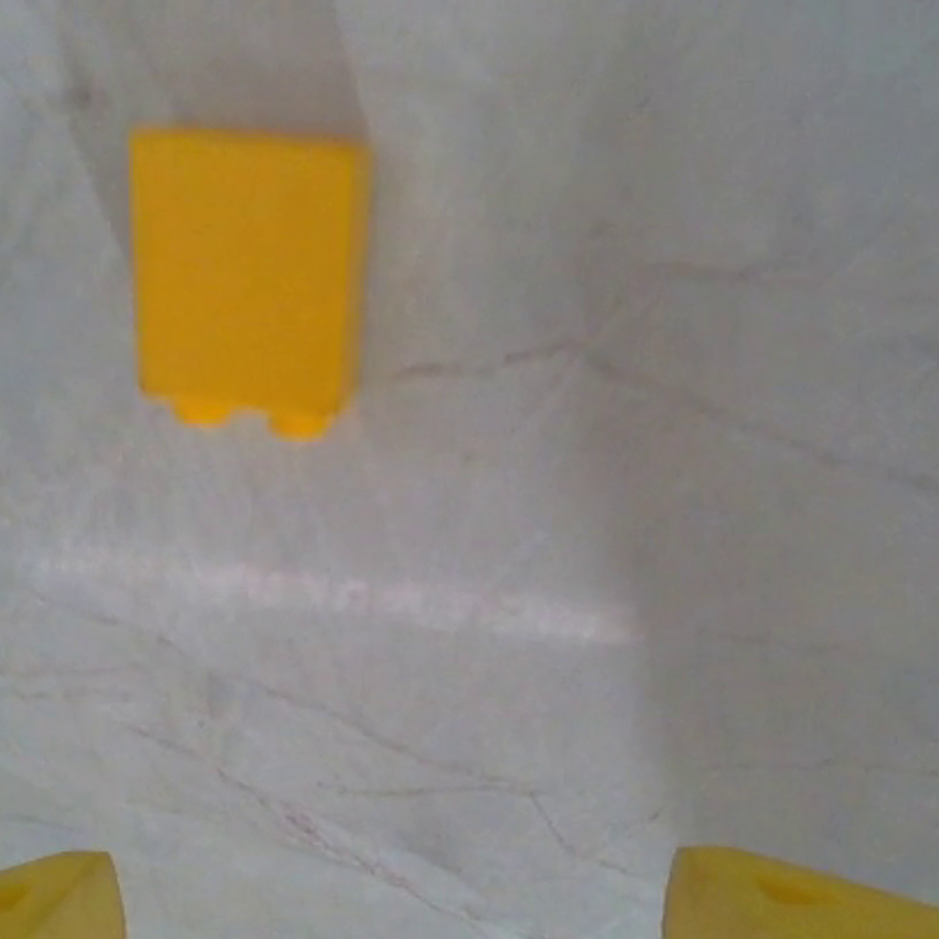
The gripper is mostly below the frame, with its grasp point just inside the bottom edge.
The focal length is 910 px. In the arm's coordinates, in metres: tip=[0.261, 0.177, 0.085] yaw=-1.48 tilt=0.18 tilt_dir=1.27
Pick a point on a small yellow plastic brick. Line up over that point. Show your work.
Small yellow plastic brick: pixel (249, 272)
Spot straight below the gripper: (456, 596)
Offset right in the image ≈ -0.028 m
Offset up in the image ≈ 0.057 m
Image right, in the arm's axes = (cos(yaw), sin(yaw)) = (cos(-1.48), sin(-1.48)) = (0.091, -0.996)
Image up, in the arm's axes = (-sin(yaw), cos(yaw)) = (0.996, 0.091)
Move = offset right · image right + offset up · image up = -0.028 · (0.091, -0.996) + 0.057 · (0.996, 0.091) = (0.054, 0.033) m
Goal = tip + move = (0.261, 0.177) + (0.054, 0.033) = (0.315, 0.210) m
Length of the move = √(0.054² + 0.033²) = 0.063 m
Already lined up (within 0.02 m)? 0.063 ≥ 0.02, so no
